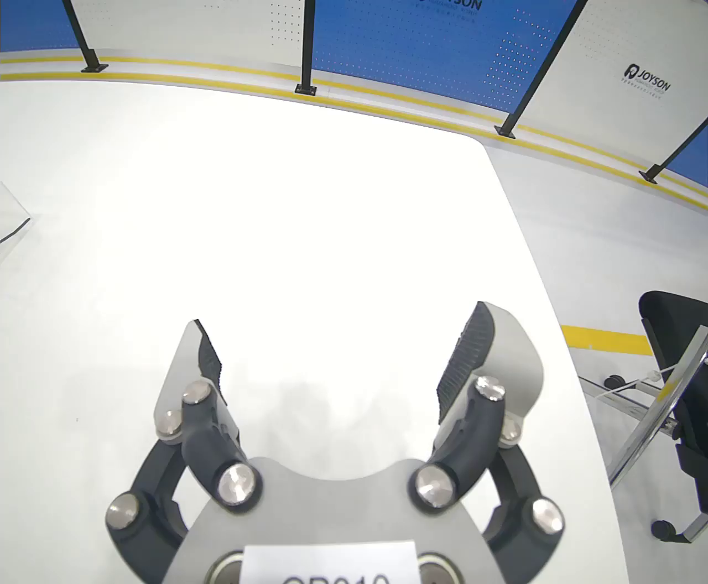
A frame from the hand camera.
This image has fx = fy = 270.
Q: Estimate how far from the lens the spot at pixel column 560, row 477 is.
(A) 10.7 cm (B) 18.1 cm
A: B
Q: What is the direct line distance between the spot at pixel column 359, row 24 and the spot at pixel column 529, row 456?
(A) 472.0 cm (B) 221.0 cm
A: B
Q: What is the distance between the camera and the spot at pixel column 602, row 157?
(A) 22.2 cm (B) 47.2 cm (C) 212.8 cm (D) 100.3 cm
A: C
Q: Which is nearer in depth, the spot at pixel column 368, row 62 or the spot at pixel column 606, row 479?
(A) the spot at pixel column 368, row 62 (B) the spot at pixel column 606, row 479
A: B
